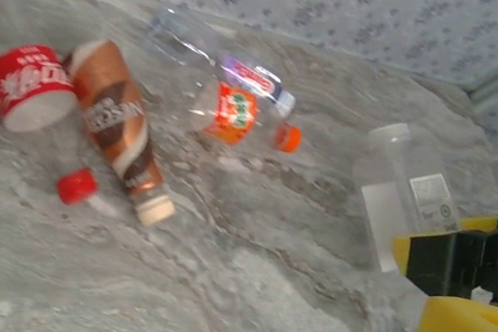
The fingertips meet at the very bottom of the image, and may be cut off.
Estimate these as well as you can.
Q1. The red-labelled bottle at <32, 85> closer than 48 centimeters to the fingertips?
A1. yes

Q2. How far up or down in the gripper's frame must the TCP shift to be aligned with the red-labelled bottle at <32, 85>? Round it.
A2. 4 centimeters down

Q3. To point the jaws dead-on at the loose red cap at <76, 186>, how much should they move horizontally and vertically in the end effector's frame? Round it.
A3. 8 centimeters to the left, 11 centimeters down

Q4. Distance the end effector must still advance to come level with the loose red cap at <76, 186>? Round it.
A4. around 24 centimeters

